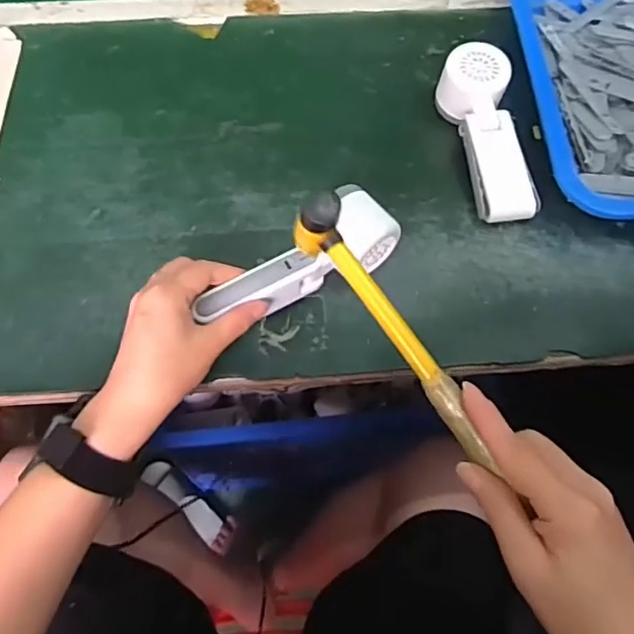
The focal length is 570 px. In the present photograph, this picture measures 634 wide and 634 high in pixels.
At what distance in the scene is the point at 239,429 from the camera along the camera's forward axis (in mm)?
797

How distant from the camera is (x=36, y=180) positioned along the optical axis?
0.502 metres

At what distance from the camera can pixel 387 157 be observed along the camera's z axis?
0.523 meters

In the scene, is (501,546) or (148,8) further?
(148,8)

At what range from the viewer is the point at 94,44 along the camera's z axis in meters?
0.572

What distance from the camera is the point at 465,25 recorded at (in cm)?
60.0

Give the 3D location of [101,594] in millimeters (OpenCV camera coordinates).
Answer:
(-193, 245, 530)

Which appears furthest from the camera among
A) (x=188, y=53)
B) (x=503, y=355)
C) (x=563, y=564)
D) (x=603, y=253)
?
(x=188, y=53)

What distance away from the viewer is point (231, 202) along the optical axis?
19.68 inches

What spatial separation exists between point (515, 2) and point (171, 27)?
14.24 inches

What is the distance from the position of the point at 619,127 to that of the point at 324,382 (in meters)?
0.347

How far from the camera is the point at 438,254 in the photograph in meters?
0.475

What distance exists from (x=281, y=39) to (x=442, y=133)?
20.3 centimetres

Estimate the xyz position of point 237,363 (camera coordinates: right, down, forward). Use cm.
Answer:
(-6.0, 3.3, 43.4)

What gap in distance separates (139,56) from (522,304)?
0.447 m

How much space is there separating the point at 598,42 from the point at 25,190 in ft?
1.867

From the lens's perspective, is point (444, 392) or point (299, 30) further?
point (299, 30)

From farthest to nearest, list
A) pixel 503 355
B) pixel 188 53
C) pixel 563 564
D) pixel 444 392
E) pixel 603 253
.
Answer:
pixel 188 53 > pixel 603 253 > pixel 503 355 > pixel 444 392 > pixel 563 564

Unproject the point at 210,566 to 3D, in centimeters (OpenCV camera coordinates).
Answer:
(-14.4, 33.1, 79.7)

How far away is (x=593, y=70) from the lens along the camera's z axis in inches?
21.25

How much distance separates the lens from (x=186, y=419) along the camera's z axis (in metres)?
0.813

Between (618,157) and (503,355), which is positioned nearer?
(503,355)

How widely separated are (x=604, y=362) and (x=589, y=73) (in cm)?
28.7
